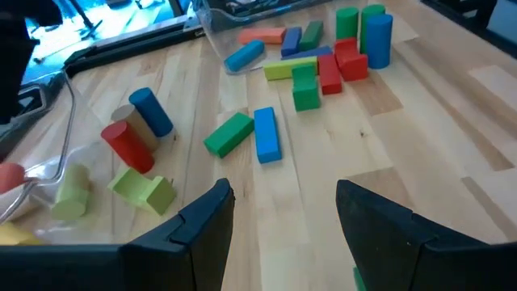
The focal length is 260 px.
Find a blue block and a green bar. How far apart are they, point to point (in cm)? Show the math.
Blue block: pixel (266, 132), depth ≈ 29.3 cm
Green bar: pixel (224, 138), depth ≈ 30.3 cm
Offset in the image plane ≈ 4.9 cm
Depth offset = 30.3 - 29.3 = 1.0 cm
Distance = √(offset in the image plane² + depth offset²) = √(4.9² + 1.0²) = 5.0 cm
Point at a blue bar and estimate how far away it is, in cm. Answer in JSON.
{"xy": [243, 56], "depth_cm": 42.5}
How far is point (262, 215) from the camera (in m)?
0.239
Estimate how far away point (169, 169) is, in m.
0.311
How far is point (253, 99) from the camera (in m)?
0.369
